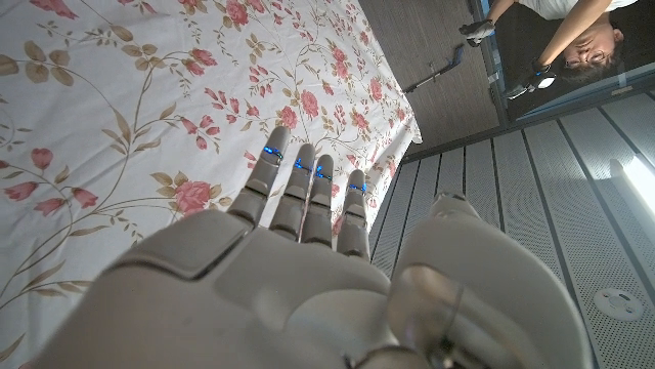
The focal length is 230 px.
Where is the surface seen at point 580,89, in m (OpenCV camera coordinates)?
(1.717, -0.654, 1.571)

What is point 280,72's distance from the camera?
0.551 m

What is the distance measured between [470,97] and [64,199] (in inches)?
86.28

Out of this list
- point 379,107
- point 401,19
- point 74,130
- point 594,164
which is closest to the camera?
point 74,130

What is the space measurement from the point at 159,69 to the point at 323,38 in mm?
488

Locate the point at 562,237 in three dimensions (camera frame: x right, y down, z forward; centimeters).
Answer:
(110.2, 19.8, 108.9)

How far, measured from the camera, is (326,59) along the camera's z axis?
2.274ft

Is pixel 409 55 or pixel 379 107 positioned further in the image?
pixel 409 55

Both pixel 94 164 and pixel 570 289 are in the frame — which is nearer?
pixel 94 164

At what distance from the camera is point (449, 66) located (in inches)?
67.31

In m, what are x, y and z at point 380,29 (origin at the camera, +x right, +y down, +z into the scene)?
(0.372, -1.158, 1.751)

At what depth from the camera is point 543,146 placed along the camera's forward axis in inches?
60.92

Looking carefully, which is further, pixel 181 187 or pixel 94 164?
pixel 181 187

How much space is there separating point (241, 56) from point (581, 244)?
150.5cm

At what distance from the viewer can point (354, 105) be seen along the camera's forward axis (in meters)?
0.756

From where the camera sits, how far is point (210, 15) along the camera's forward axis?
44.5 cm

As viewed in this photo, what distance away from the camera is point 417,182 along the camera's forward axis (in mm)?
2035

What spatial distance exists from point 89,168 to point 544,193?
6.005ft

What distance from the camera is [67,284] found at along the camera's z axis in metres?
0.269

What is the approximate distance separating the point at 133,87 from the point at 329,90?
0.460m

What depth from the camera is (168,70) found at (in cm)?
37.8

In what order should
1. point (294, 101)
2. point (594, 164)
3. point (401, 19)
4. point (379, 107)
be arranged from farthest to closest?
point (401, 19) → point (594, 164) → point (379, 107) → point (294, 101)

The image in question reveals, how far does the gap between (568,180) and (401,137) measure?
42.93 inches
